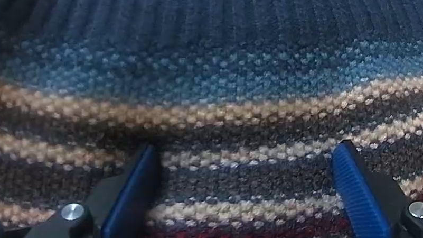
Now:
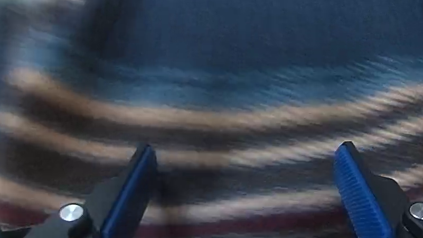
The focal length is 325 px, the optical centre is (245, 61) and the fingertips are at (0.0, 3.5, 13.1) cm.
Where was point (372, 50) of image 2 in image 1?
[360, 32]
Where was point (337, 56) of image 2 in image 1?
[319, 39]
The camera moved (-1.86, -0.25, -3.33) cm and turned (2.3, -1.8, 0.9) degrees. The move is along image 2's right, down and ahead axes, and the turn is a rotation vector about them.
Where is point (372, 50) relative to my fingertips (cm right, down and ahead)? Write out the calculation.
Match in image 1: (360, 32)
Lens distortion: too large to triangulate
Depth by eye ≈ 15.3 cm
Right of the camera ≈ 6.3 cm
Down from the camera ≈ -0.5 cm
Offset = (right, down, depth) - fingertips = (6.3, -0.5, 15.3) - (0.0, 3.5, 13.1) = (6.3, -4.0, 2.2) cm
Between the fingers? no
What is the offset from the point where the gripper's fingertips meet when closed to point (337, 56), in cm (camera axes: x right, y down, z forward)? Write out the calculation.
Match in image 1: (319, 39)
Lens distortion: too large to triangulate
Depth by eye ≈ 14.9 cm
Right of the camera = (x - centre x) · depth / focal length = (337 - 245) · 14.9 / 325 = 4.2 cm
Down from the camera = (y - centre y) · depth / focal length = (56 - 61) · 14.9 / 325 = -0.2 cm
Offset = (right, down, depth) - fingertips = (4.2, -0.2, 14.9) - (0.0, 3.5, 13.1) = (4.2, -3.7, 1.8) cm
Between the fingers? no
